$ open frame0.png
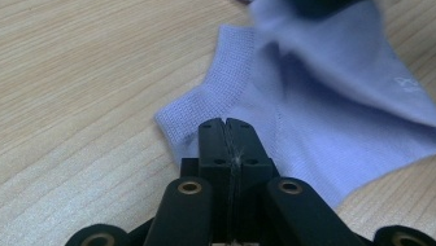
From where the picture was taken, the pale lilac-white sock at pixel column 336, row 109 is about 11.3 cm away.
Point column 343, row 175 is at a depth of 9.9 cm.
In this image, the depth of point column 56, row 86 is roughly 12.3 cm.
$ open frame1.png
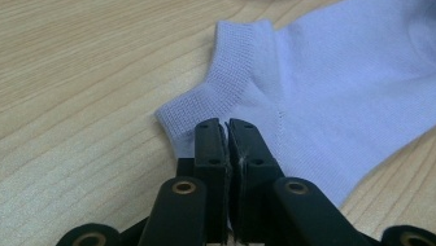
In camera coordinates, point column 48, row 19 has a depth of 13.2 cm.
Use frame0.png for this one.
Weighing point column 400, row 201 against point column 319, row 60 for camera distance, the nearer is point column 400, row 201.
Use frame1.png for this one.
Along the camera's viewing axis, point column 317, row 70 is 14.0 cm out.
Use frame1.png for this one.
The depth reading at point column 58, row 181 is 9.7 cm.
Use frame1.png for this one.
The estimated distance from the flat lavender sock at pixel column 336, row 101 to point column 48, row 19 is 13.8 cm.
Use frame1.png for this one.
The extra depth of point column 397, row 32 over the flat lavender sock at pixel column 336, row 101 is 4.0 cm.
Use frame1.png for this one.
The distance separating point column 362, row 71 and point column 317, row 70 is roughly 2.5 cm.
